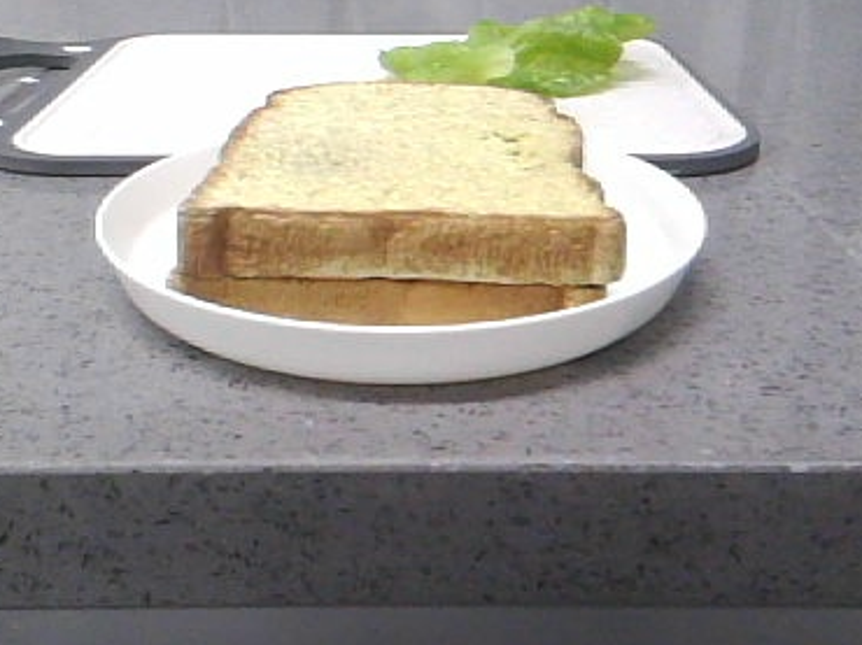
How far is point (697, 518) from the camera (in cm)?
26.4
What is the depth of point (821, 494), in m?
0.26
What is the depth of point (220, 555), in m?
0.27
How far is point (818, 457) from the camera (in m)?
0.26
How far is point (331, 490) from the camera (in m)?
0.26
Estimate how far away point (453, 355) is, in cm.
27.6
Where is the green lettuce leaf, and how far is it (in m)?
(555, 54), 0.545 m
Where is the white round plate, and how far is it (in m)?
(145, 215), 0.378 m
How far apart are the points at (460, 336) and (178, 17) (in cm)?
64.6
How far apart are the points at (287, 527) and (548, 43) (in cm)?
34.6
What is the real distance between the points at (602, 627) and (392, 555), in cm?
7.0
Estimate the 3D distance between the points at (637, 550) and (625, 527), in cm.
0.7
